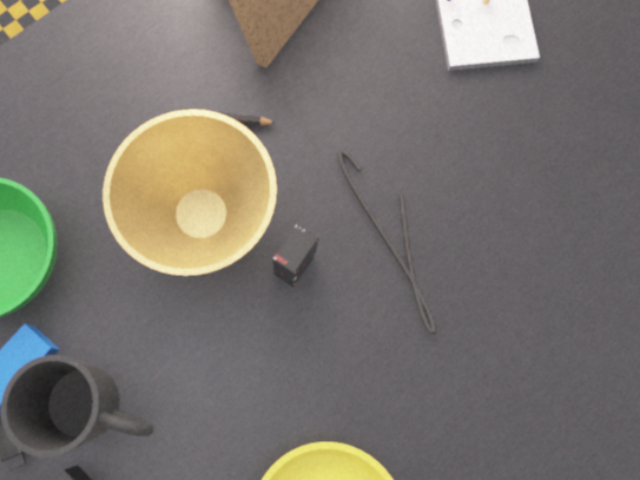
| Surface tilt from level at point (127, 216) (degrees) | 61° |
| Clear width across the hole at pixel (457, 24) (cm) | 1.1 centimetres |
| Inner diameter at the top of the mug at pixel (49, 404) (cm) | 6.3 centimetres |
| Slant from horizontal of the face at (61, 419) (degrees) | 0° |
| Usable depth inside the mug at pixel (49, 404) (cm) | 6.9 centimetres |
